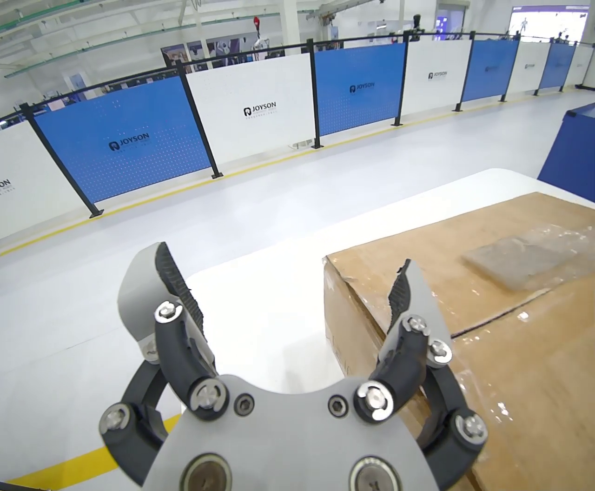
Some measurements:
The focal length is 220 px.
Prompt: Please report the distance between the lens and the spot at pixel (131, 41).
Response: 342.8 cm

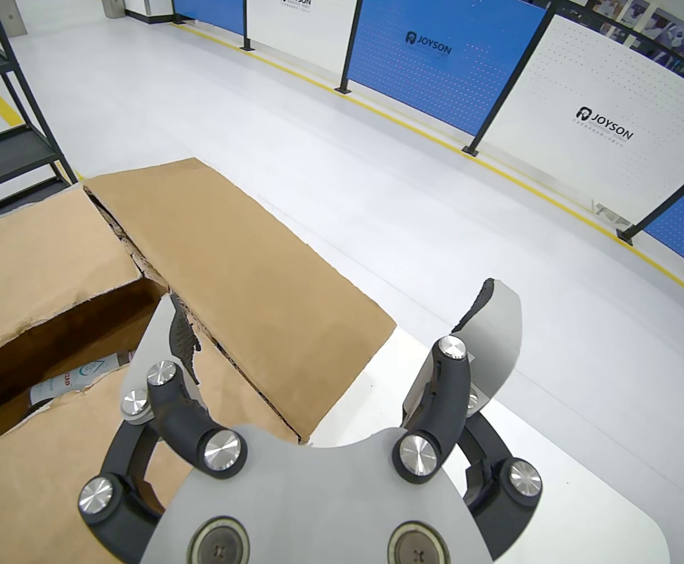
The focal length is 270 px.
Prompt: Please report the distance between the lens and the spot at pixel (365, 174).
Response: 180.0 cm

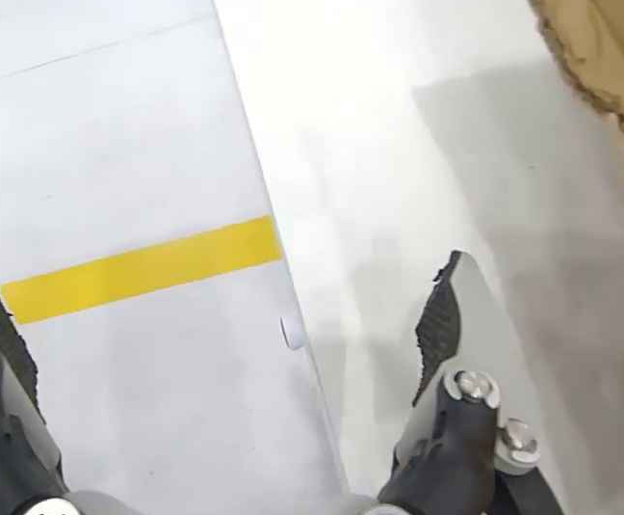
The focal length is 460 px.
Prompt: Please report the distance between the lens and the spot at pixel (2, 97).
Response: 101.1 cm

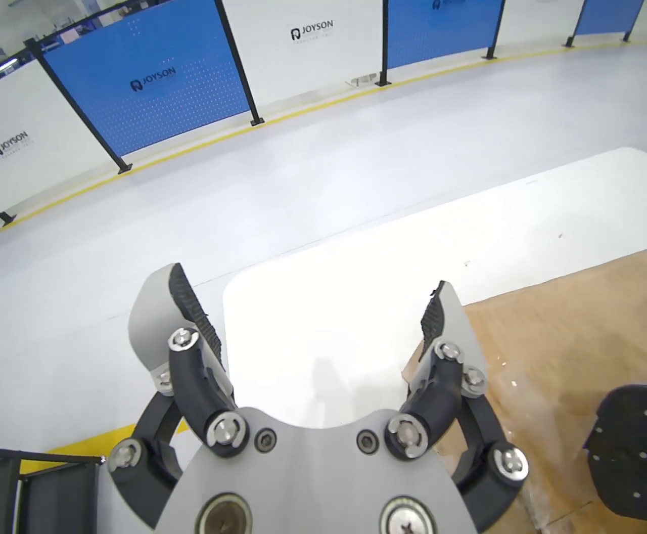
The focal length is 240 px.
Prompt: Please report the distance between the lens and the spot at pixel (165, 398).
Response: 7.8 cm

